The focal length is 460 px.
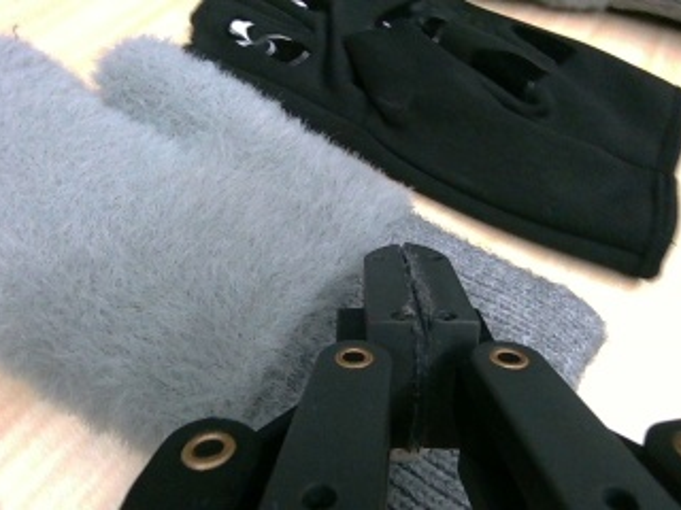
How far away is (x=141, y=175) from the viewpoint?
0.458ft

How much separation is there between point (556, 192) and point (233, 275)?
0.104 metres

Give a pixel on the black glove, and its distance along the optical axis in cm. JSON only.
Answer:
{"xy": [507, 117], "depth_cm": 15.6}

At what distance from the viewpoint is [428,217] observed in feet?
0.503

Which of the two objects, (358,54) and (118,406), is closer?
(118,406)

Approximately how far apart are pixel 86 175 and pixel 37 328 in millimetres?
51

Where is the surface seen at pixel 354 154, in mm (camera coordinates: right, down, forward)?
(5, -35, 158)

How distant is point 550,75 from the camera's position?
0.168 m

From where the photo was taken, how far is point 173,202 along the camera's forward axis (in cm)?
13.4

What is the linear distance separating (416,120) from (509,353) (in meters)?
0.106

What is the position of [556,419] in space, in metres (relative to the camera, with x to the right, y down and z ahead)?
(0.027, 0.021, 0.056)

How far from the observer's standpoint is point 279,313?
4.45 inches

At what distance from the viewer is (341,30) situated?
0.174 meters

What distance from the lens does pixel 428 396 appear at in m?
0.079

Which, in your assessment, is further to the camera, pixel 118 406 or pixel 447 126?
pixel 447 126

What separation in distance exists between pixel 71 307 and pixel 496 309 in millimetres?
100

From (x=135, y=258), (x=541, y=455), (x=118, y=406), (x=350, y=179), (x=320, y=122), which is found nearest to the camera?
(x=541, y=455)

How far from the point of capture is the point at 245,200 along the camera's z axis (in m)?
0.136
